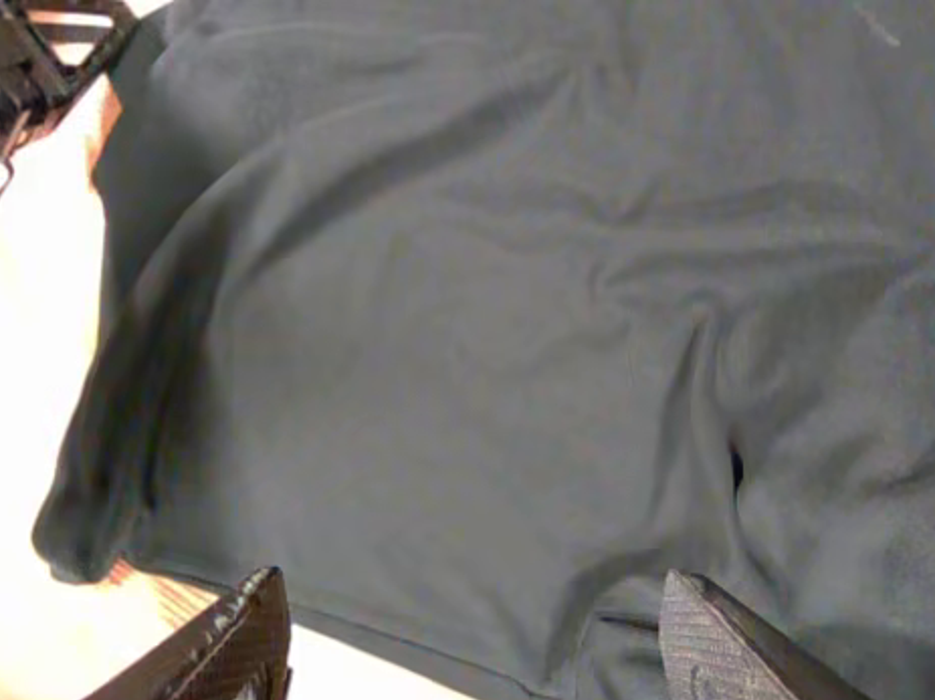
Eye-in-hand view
Q: remaining fingertip advance to the black garment near column 552, row 251? Measure in mm. Use a full sentence.
A: The black garment near column 552, row 251 lies ahead of the gripper tips, along the gripper axis, by 237 mm.
Q: how much to nudge the hand left or right for the black garment near column 552, row 251
Measure in mm. Use a full sentence.
A: With respect to the gripper tips, the lateral displacement of the black garment near column 552, row 251 is 28 mm to the right.
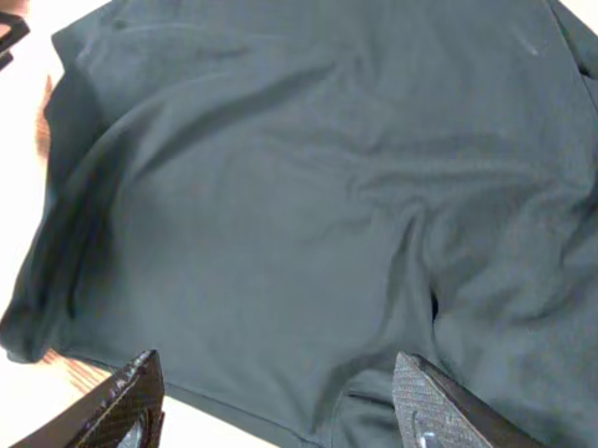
Q: remaining fingertip advance to the black garment near column 368, row 179? Measure in mm. Use a full sentence.
A: The black garment near column 368, row 179 lies ahead of the gripper tips, along the gripper axis, by 222 mm.
Q: how much to nudge the hand left or right for the black garment near column 368, row 179
Measure in mm. Use a full sentence.
A: With respect to the gripper tips, the lateral displacement of the black garment near column 368, row 179 is 60 mm to the right.
